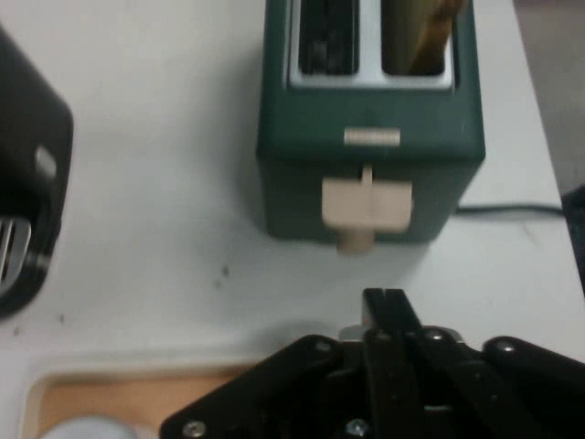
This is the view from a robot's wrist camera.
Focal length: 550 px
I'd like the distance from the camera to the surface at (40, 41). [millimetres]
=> ~538 millimetres
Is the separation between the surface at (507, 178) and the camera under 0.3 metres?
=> nope
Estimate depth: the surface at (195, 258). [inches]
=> ~18.0 inches
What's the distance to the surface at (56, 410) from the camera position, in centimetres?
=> ~41.8 centimetres
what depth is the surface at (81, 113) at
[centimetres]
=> ~50.8 centimetres
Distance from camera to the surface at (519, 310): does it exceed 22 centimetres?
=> yep
